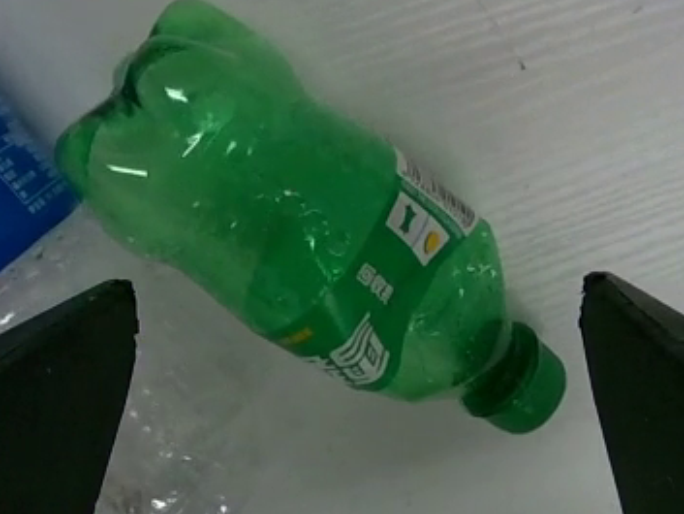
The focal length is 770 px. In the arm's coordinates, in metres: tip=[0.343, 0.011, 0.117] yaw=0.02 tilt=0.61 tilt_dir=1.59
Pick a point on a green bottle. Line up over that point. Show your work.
Green bottle: at (328, 241)
Spot straight below the gripper: (364, 230)
Offset right in the picture ≈ -0.008 m
Offset up in the picture ≈ -0.002 m
Picture right, in the arm's axes = (cos(yaw), sin(yaw)) = (cos(0.02), sin(0.02)) = (1.000, 0.020)
Picture up, in the arm's axes = (-sin(yaw), cos(yaw)) = (-0.020, 1.000)
Move = offset right * picture right + offset up * picture up = -0.008 * (1.000, 0.020) + (-0.002) * (-0.020, 1.000) = (-0.008, -0.002) m
Goal = tip + move = (0.343, 0.011) + (-0.008, -0.002) = (0.335, 0.009) m
Distance to move = sqrt((-0.008)^2 + (-0.002)^2) = 0.008 m
Lined up before moving (within 0.02 m)? 0.008 < 0.02, so yes
